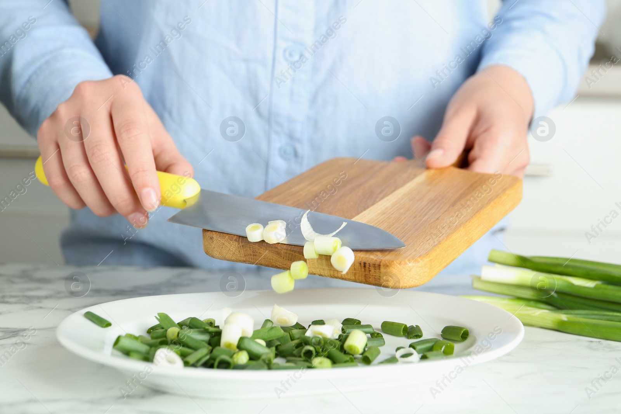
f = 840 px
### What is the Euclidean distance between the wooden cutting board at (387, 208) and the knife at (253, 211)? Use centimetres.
approximately 9.3 centimeters

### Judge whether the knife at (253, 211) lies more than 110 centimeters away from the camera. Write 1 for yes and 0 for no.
0

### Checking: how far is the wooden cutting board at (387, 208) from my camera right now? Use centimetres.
approximately 57.9 centimeters

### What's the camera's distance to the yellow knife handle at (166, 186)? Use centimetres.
approximately 57.6 centimeters

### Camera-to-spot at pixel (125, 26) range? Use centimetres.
approximately 75.6 centimeters

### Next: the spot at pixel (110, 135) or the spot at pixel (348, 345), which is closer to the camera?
the spot at pixel (348, 345)

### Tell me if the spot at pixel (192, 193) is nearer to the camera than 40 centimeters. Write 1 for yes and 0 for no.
0

